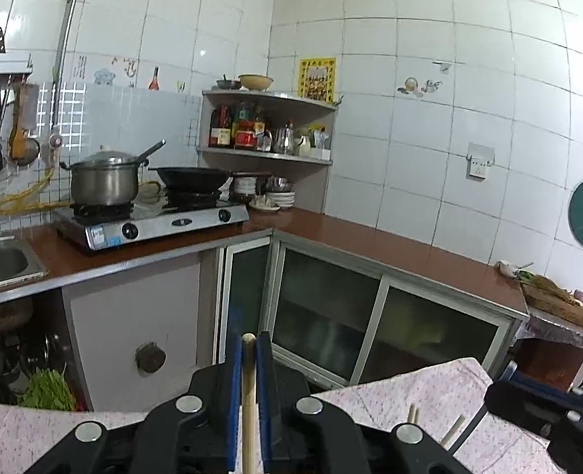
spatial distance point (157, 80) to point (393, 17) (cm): 136.0
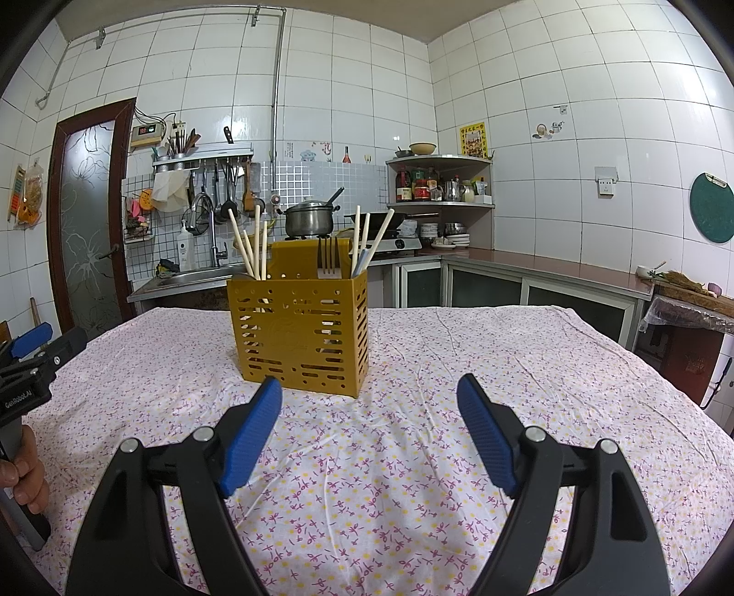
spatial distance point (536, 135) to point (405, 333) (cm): 172.9
